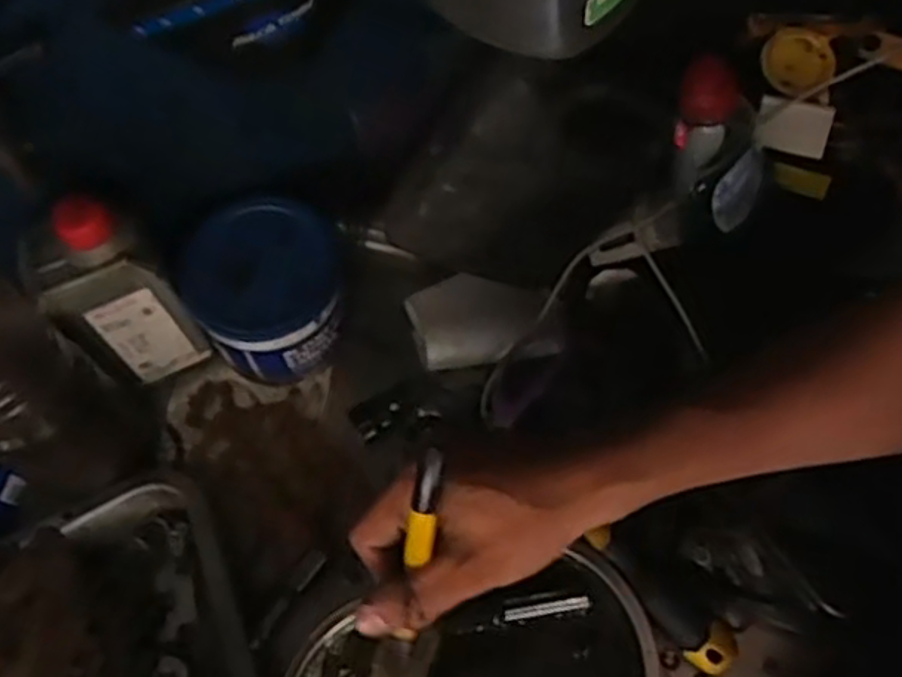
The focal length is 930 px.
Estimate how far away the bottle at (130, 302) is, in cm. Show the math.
Endpoints: (54, 202), (176, 379)
Actual span ≈ 13.9 cm
Span in the image = √((176 − 54)² + (379 − 202)²) = 215 px
Depth = focal length × actual span ÷ span in the image = 930 × 13.9 ÷ 215 = 60.1 cm
